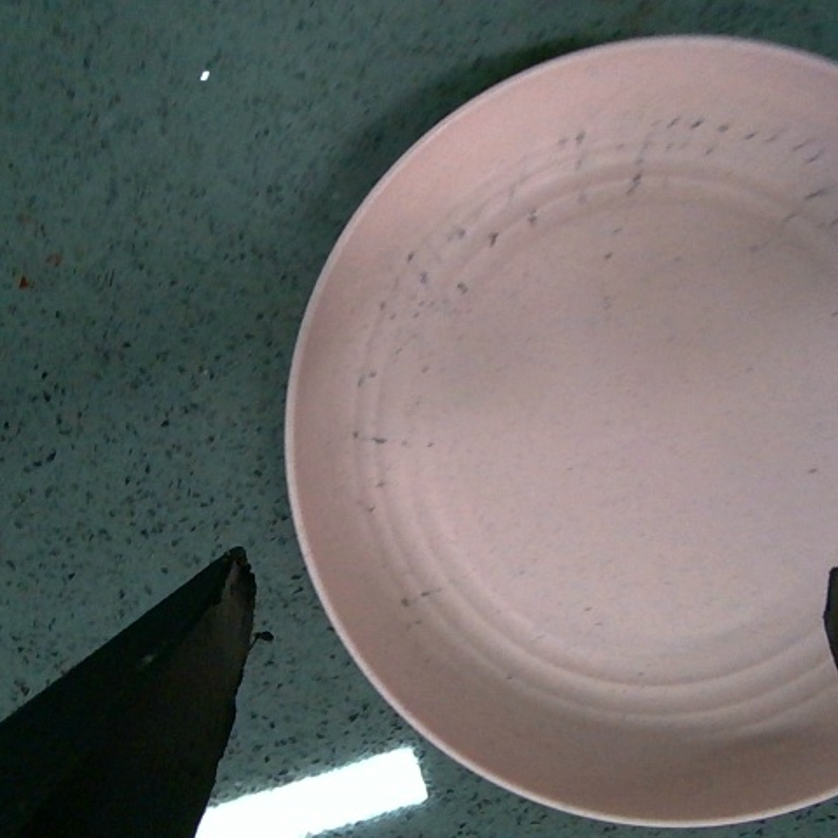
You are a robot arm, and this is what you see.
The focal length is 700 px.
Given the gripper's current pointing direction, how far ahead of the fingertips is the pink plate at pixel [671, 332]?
~0.130 meters.
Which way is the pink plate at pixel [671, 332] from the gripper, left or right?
Right.
